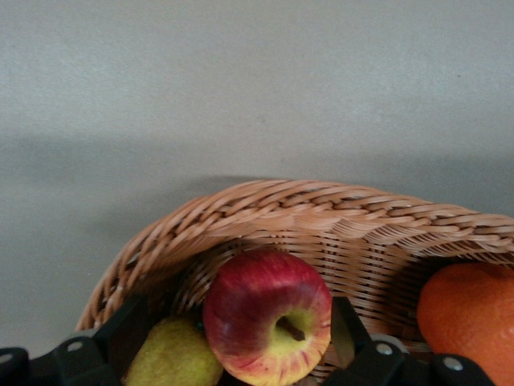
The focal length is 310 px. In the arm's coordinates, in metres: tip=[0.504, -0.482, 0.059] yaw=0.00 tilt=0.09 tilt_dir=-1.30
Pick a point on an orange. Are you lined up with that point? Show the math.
Orange: pixel (467, 301)
Where the gripper would land: (239, 314)
Error right in the image ~ 0.128 m
Error up in the image ~ -0.002 m
Image right, in the arm's axes = (cos(yaw), sin(yaw)) = (cos(0.00), sin(0.00)) = (1.000, 0.000)
Image up, in the arm's axes = (-sin(yaw), cos(yaw)) = (0.000, 1.000)
Move = error right * image right + error up * image up = 0.128 * (1.000, 0.000) + (-0.002) * (0.000, 1.000) = (0.128, -0.002) m
Goal = tip + move = (0.504, -0.482) + (0.128, -0.002) = (0.632, -0.484) m
Length of the move = sqrt(0.128**2 + (-0.002)**2) = 0.128 m
Lined up (within 0.02 m)? 0.128 >= 0.02, so no
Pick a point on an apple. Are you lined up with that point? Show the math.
Apple: pixel (268, 301)
Where the gripper would land: (239, 314)
Error right in the image ~ 0.015 m
Error up in the image ~ 0.011 m
Image right, in the arm's axes = (cos(yaw), sin(yaw)) = (cos(0.00), sin(0.00)) = (1.000, 0.000)
Image up, in the arm's axes = (-sin(yaw), cos(yaw)) = (0.000, 1.000)
Move = error right * image right + error up * image up = 0.015 * (1.000, 0.000) + 0.011 * (0.000, 1.000) = (0.015, 0.011) m
Goal = tip + move = (0.504, -0.482) + (0.015, 0.011) = (0.519, -0.471) m
Length of the move = sqrt(0.015**2 + 0.011**2) = 0.019 m
Lined up (within 0.02 m)? 0.019 < 0.02, so yes
